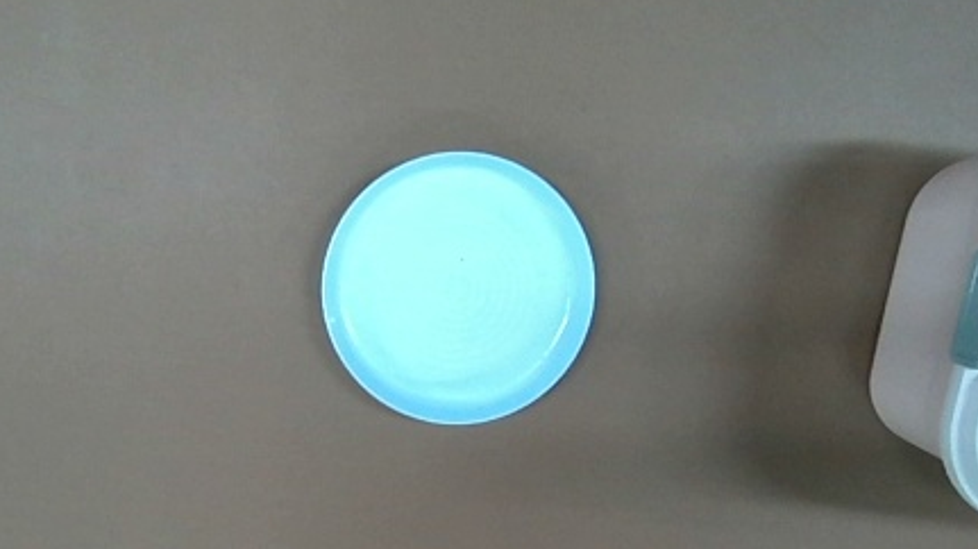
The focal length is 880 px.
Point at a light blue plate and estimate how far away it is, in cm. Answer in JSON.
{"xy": [459, 262], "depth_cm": 61.1}
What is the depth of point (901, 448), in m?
0.63
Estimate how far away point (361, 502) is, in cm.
64.6
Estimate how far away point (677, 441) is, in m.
0.63
